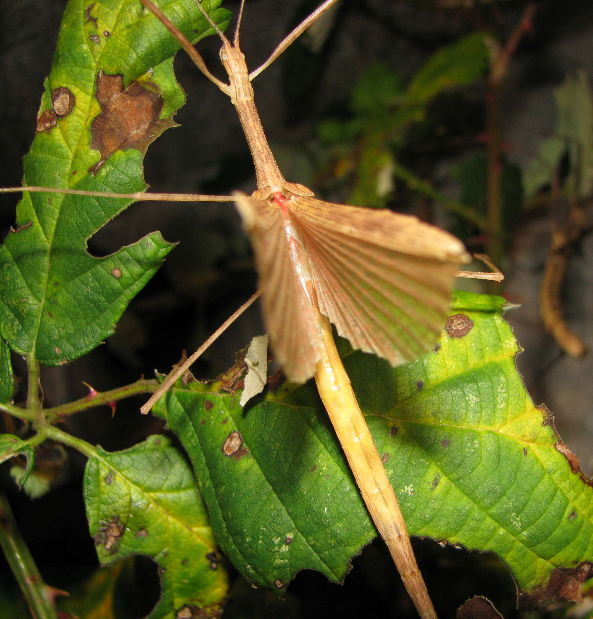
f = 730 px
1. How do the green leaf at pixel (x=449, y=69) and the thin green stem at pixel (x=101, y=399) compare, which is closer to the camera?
the thin green stem
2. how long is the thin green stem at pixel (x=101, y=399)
0.015 meters
